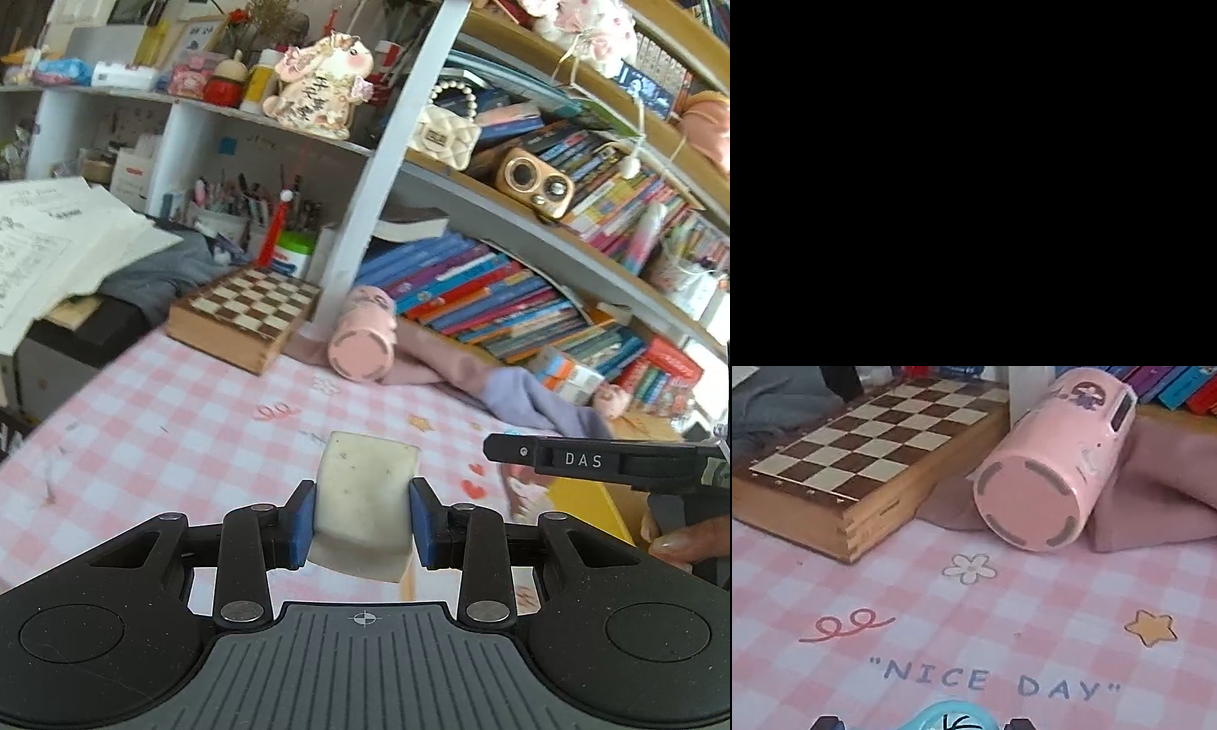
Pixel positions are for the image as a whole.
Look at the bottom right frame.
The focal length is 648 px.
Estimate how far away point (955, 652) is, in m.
0.41
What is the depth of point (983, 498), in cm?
47.2
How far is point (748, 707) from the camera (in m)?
0.39
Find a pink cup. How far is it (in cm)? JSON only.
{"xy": [1055, 464], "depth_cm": 42.6}
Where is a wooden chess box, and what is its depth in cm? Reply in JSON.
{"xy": [874, 464], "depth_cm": 51.8}
